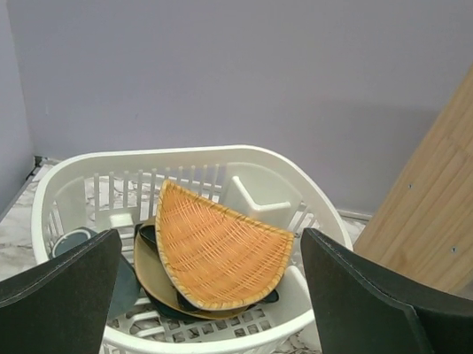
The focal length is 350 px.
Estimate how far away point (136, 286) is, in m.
0.465
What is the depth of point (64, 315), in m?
0.098
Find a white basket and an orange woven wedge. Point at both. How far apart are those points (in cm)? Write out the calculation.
White basket: pixel (101, 191), depth ≈ 54.1 cm
Orange woven wedge: pixel (225, 259), depth ≈ 52.4 cm
Offset in the image plane ≈ 21.9 cm
Depth offset = 54.1 - 52.4 = 1.7 cm
Straight-line distance = sqrt(offset in the image plane^2 + depth offset^2) = sqrt(21.9^2 + 1.7^2) = 22.0 cm
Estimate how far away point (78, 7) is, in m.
0.560
